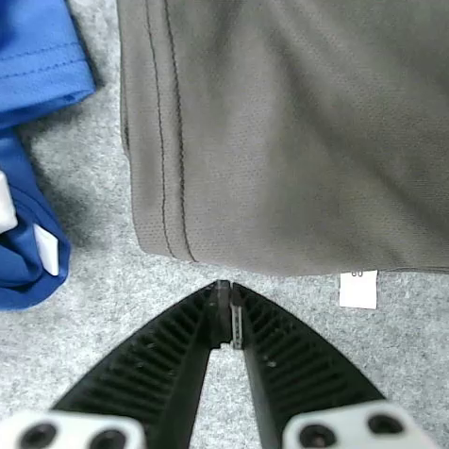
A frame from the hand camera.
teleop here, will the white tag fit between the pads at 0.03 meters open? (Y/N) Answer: Y.
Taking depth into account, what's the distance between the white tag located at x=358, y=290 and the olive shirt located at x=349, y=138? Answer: About 0.065 meters.
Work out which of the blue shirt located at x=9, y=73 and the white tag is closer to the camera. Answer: The blue shirt.
